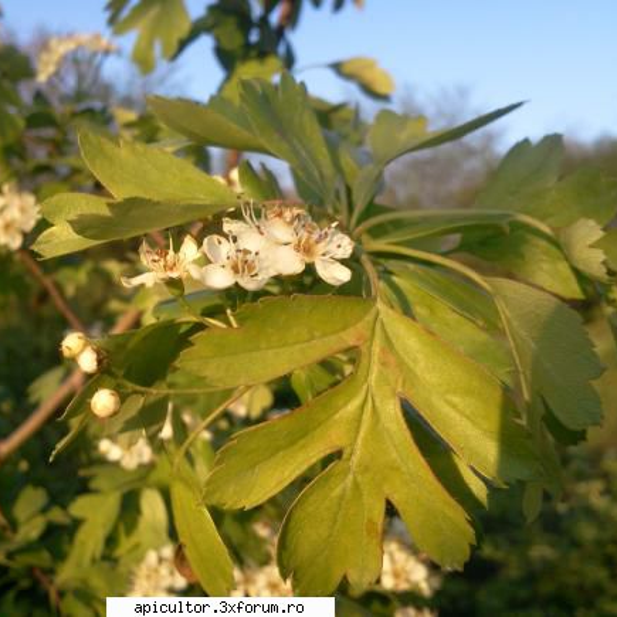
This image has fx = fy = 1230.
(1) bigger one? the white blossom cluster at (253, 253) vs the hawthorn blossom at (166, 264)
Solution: the white blossom cluster
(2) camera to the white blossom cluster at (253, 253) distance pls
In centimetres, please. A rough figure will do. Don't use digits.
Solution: twenty-one centimetres
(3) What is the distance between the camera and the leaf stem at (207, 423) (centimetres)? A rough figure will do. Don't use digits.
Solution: twenty centimetres
